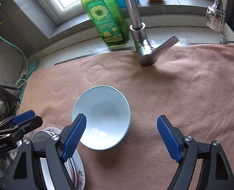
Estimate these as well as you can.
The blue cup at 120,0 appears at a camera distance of 10.2 inches.
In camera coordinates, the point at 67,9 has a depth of 14.6 inches.
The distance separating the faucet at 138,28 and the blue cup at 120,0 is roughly 7.0 inches.
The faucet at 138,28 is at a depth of 8.0 inches.
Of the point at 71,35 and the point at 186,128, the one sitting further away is the point at 71,35.
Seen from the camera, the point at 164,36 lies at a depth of 11.7 inches.
